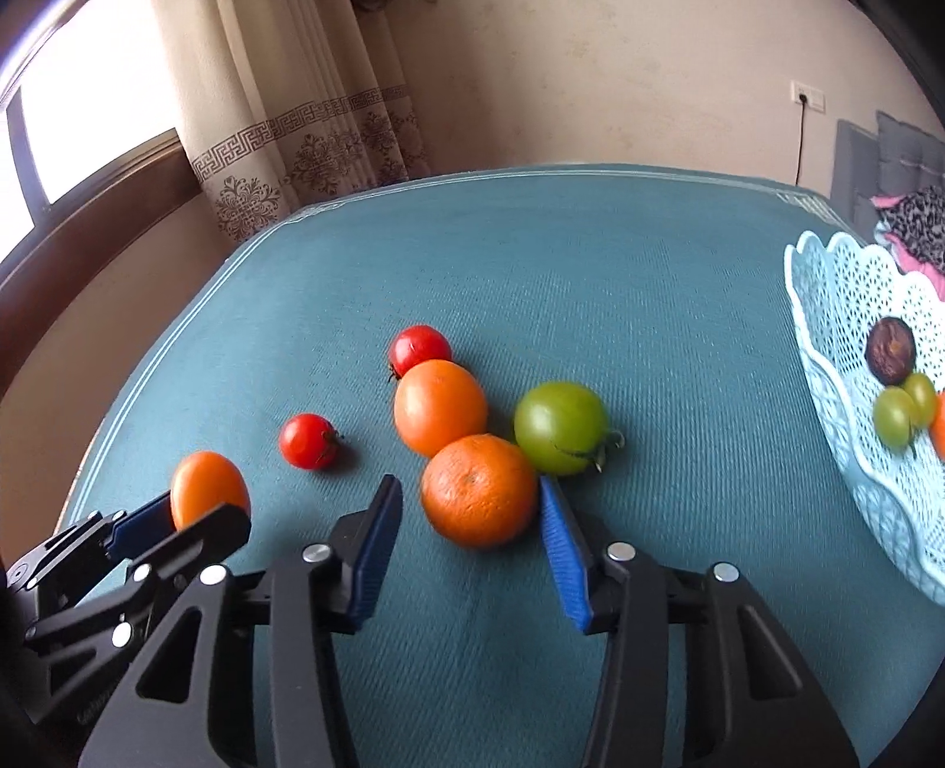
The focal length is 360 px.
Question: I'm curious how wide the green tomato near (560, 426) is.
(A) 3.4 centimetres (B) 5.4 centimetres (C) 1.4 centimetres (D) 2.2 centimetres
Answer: (A)

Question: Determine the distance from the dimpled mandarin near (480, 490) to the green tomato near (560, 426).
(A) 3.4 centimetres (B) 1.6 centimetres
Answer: (A)

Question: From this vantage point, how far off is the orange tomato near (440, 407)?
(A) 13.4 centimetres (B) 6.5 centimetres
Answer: (A)

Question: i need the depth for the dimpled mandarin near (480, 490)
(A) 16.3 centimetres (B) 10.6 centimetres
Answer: (B)

